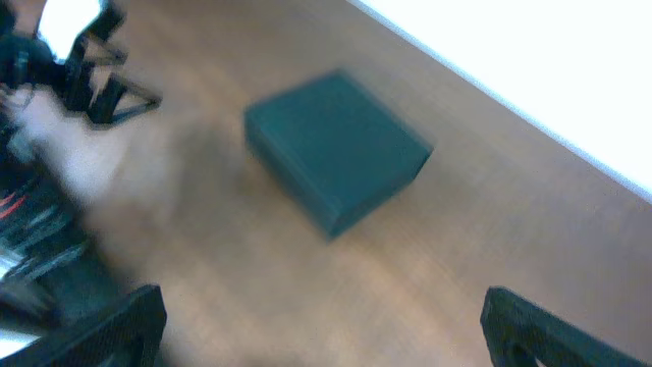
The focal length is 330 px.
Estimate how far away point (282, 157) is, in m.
0.43
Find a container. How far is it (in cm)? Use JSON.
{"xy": [336, 148], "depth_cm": 43.3}
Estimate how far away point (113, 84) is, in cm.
35.9
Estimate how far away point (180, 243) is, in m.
0.42
